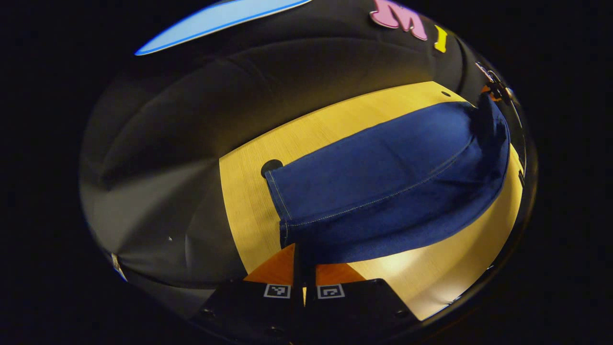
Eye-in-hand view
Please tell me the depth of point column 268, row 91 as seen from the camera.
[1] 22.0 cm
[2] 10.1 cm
[1] 22.0 cm
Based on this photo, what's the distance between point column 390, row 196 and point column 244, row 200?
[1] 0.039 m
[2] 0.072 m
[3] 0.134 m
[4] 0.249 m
[4] 0.249 m
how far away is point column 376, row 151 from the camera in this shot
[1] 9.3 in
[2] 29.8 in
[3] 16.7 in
[1] 9.3 in
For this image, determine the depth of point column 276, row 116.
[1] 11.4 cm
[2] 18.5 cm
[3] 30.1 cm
[3] 30.1 cm
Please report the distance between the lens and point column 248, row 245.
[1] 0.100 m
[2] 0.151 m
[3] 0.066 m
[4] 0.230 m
[4] 0.230 m
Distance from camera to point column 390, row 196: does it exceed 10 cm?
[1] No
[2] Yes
[2] Yes
